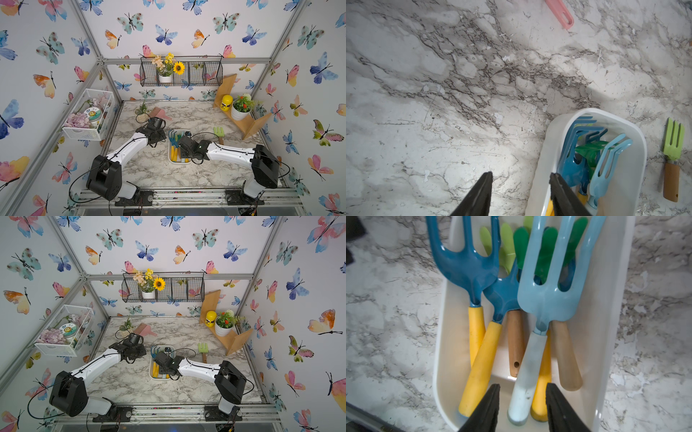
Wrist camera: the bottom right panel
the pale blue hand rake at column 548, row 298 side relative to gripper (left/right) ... Right
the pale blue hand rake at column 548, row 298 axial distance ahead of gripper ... 5 cm
